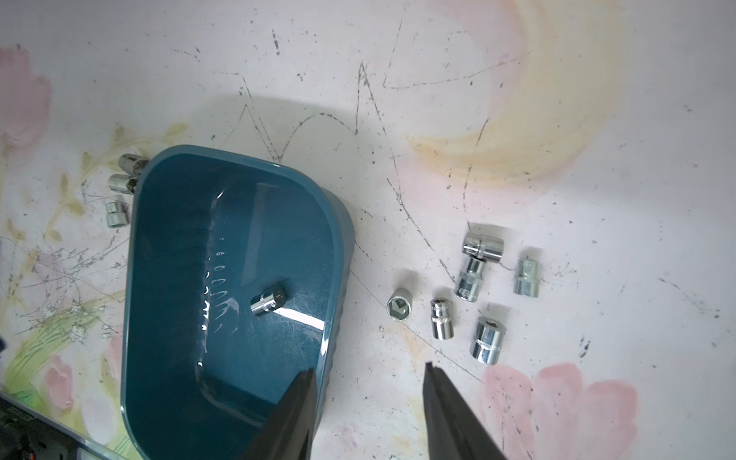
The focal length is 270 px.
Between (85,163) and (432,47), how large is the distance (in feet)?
1.231

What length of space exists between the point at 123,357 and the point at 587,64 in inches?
15.48

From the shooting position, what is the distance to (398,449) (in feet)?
0.789

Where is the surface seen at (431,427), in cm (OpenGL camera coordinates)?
(2.0, -5.8, -8.7)

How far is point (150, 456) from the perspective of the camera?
0.223 metres

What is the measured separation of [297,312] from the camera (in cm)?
24.8

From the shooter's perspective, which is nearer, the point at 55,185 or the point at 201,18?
the point at 201,18

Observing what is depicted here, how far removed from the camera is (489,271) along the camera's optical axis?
8.15 inches

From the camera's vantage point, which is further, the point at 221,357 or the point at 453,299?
the point at 221,357

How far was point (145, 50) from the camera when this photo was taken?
0.864 feet

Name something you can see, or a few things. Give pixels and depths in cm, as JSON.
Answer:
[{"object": "socket", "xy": [267, 303], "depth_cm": 23.5}]

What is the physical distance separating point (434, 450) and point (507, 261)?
15.2 centimetres

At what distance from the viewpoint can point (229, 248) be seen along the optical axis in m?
0.258

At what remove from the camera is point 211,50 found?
0.245 meters

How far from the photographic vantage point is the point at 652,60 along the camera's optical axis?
0.171m

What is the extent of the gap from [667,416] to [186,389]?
0.394 meters

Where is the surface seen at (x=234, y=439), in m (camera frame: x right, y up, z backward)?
(-0.124, -0.182, -0.253)

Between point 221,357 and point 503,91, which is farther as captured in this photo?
point 221,357
